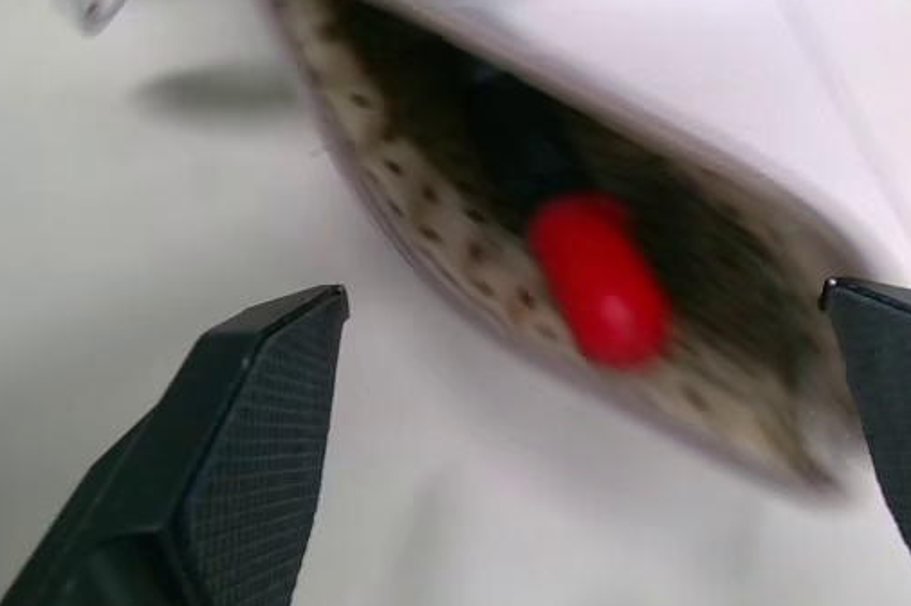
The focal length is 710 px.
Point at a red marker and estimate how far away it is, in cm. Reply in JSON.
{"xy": [603, 284], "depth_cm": 17.5}
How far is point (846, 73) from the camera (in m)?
0.335
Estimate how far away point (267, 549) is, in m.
0.072
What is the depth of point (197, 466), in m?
0.060
